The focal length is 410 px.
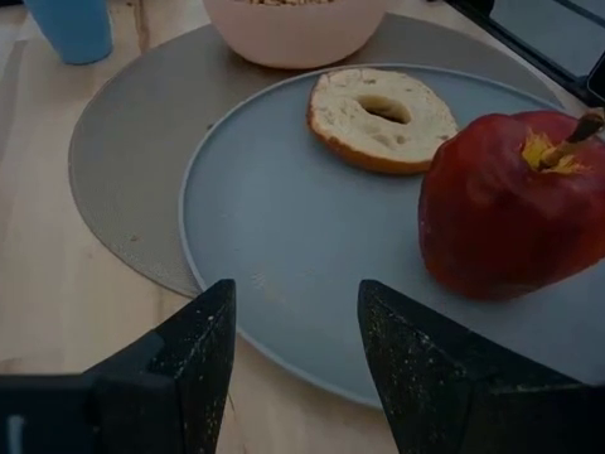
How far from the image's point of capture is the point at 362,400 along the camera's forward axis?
16.6 centimetres

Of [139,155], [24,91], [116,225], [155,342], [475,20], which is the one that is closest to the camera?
[155,342]

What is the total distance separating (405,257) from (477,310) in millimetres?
44

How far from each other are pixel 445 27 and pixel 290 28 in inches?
7.42

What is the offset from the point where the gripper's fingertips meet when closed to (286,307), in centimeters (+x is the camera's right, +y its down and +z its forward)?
(-0.9, 2.0, 9.5)

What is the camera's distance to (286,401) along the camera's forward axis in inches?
7.15

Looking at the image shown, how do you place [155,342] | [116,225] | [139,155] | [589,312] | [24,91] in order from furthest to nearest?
[24,91] → [139,155] → [116,225] → [589,312] → [155,342]

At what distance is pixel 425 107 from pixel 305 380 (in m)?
0.207

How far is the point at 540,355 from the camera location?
18.9 centimetres

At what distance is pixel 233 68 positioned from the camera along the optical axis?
1.216 feet

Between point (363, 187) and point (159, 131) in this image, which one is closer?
point (363, 187)

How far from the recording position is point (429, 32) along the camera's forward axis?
0.411 metres

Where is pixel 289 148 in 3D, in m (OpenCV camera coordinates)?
(-0.010, -0.055, 0.285)

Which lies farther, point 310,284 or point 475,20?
point 475,20

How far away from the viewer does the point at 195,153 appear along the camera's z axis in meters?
0.261

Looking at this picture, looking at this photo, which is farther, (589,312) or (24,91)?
(24,91)

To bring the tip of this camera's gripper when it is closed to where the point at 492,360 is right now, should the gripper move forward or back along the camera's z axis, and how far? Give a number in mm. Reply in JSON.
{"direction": "back", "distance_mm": 43}

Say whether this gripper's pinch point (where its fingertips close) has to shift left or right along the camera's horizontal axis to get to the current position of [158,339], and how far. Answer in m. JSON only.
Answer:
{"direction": "left", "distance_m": 0.026}

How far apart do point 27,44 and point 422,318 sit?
1.685ft

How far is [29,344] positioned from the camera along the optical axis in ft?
0.642

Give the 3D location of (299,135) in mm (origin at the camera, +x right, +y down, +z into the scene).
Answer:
(-3, -65, 293)

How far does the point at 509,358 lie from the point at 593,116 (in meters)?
0.104

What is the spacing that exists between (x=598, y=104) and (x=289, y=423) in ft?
1.049

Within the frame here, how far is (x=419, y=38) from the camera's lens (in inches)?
15.78

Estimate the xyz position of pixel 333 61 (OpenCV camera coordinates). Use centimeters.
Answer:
(2.6, -14.3, 35.7)

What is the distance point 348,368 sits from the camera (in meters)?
0.182

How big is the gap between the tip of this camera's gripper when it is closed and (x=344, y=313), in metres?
0.099
